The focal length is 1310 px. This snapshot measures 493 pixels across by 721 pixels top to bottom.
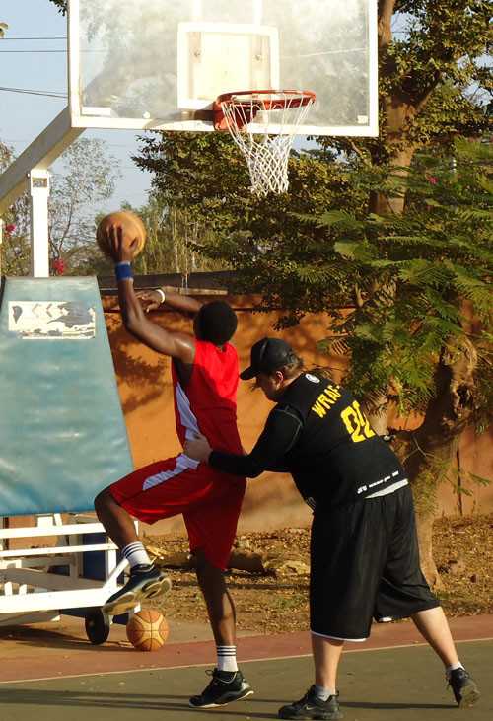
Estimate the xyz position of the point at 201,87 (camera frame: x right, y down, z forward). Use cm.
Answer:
(-36, -218, 1045)

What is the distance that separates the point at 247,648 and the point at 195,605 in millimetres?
1810

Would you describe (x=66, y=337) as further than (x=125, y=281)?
Yes

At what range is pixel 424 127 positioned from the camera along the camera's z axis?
11789 mm

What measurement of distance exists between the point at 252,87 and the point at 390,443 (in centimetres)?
307

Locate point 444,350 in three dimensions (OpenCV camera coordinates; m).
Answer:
(1.44, -0.07, 9.53)

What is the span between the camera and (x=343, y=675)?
717 cm

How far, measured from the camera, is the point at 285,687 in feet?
22.7

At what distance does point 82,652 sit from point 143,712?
1875 millimetres

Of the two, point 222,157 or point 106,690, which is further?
point 222,157

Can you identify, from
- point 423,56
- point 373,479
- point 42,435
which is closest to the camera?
point 373,479

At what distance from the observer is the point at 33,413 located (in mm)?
8680

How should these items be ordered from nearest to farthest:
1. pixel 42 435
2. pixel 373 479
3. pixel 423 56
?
pixel 373 479
pixel 42 435
pixel 423 56

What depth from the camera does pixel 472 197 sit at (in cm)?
907

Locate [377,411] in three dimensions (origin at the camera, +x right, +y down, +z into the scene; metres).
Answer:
(1.01, 0.40, 10.12)

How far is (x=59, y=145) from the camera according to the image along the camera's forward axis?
9336 mm

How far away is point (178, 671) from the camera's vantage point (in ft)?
24.5

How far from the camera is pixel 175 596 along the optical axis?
10250mm

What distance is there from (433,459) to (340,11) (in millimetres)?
3859

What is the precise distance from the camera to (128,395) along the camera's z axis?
1282cm

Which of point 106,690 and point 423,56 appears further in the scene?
point 423,56

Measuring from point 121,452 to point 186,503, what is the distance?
7.42 feet

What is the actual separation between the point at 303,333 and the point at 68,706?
702 cm
